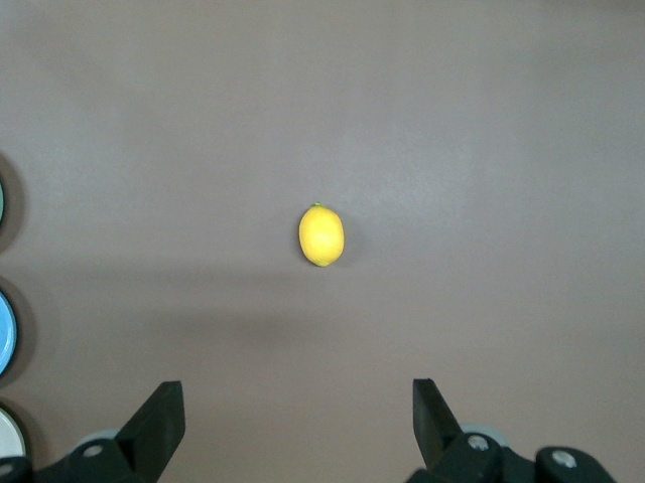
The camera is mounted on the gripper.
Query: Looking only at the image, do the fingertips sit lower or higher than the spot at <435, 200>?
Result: The fingertips are lower in the image.
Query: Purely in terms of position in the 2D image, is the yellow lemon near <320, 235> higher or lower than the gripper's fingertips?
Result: In the 2D image, the yellow lemon near <320, 235> appears higher than the gripper's fingertips.
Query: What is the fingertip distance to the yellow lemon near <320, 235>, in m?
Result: The fingertips are 0.378 m from the yellow lemon near <320, 235>.
